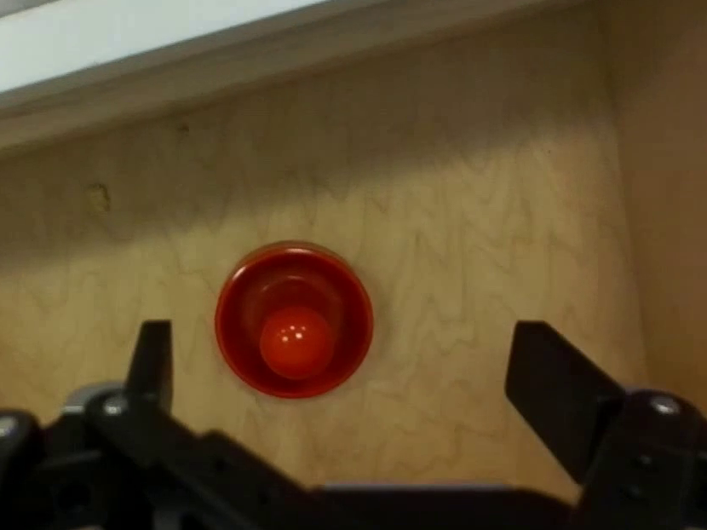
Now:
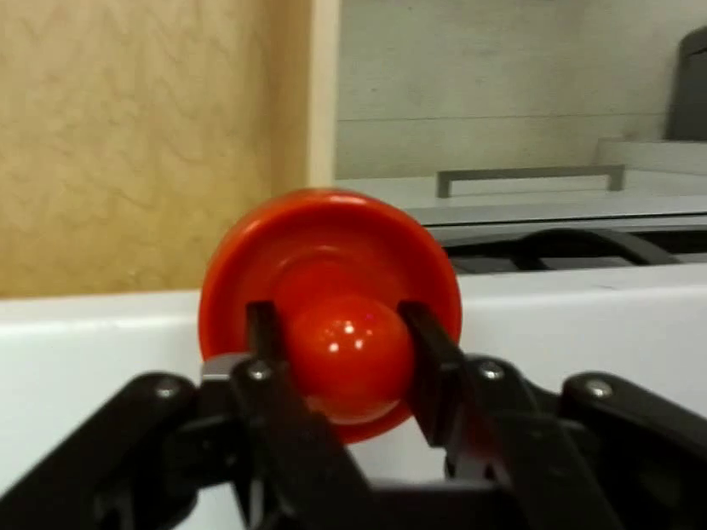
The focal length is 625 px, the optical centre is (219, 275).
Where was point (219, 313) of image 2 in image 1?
moved
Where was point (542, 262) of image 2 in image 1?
out of view
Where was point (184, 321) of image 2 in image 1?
out of view
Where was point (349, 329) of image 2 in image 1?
moved
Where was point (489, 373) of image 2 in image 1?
on the gripper
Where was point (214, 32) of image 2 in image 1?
[556, 231]
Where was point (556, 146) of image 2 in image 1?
out of view
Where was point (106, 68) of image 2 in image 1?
[430, 299]
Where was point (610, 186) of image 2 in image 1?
out of view
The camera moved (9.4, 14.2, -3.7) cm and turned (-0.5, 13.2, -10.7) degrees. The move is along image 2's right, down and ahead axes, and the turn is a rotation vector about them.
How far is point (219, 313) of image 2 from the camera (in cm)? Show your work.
Match in image 1: it moved, so can't triangulate
Estimated depth ≈ 18.3 cm
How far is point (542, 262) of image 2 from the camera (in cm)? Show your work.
Match in image 1: out of view, so can't triangulate
Estimated depth ≈ 61.1 cm
